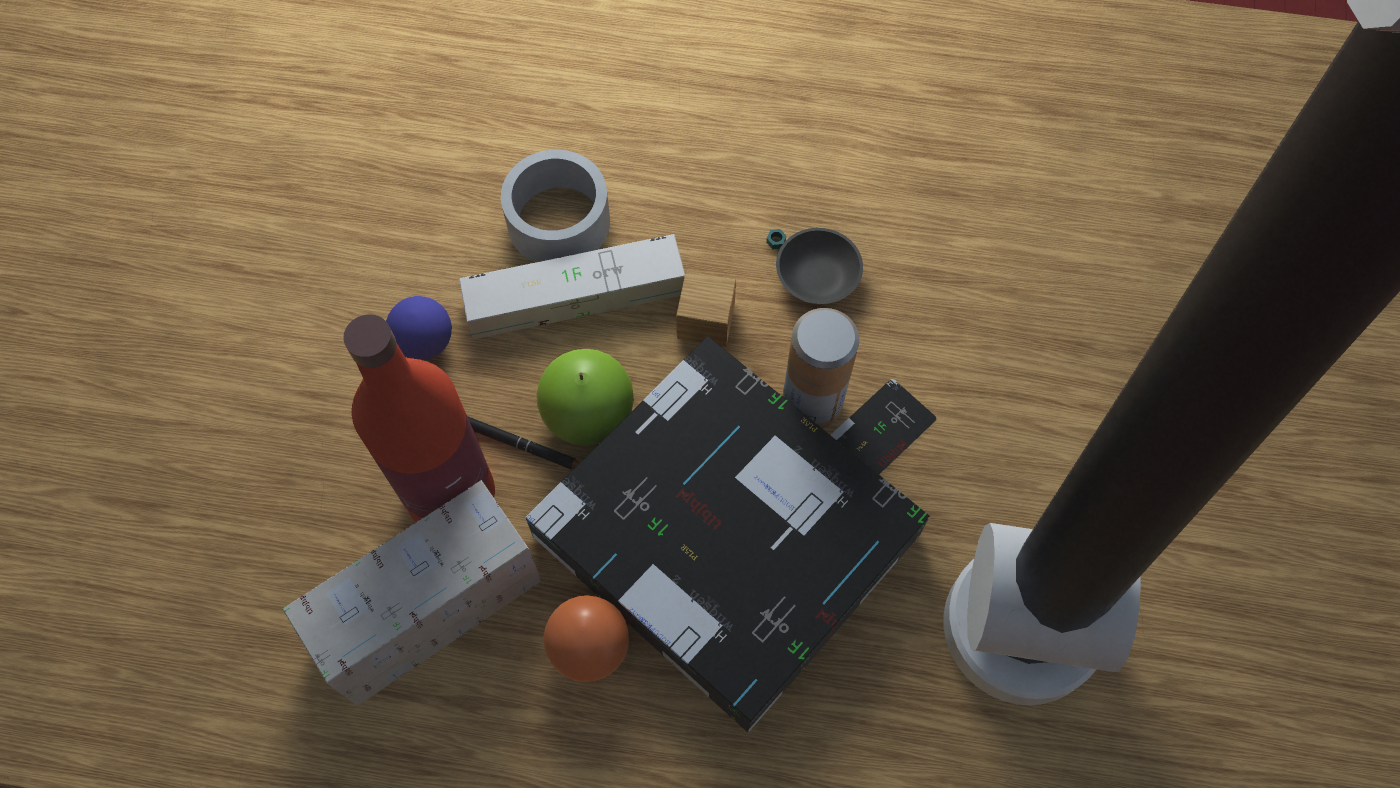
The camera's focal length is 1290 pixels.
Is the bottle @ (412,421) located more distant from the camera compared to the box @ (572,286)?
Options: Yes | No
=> No
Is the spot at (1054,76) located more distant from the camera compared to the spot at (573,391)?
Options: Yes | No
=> Yes
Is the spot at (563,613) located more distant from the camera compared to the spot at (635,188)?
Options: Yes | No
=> No
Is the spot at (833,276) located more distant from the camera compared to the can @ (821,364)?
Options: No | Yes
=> Yes
